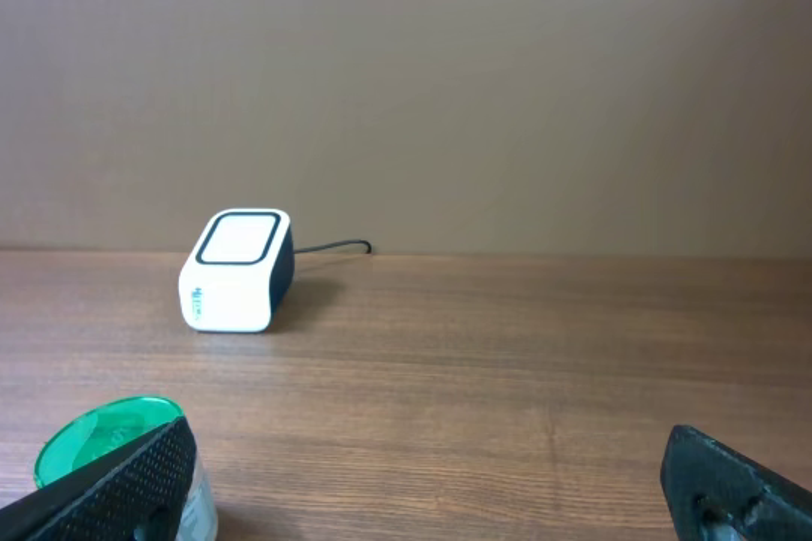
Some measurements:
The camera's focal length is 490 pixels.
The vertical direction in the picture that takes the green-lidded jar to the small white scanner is up.
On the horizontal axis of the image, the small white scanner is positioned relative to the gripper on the left.
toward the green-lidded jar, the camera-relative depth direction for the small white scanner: closer
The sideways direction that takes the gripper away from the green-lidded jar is right.
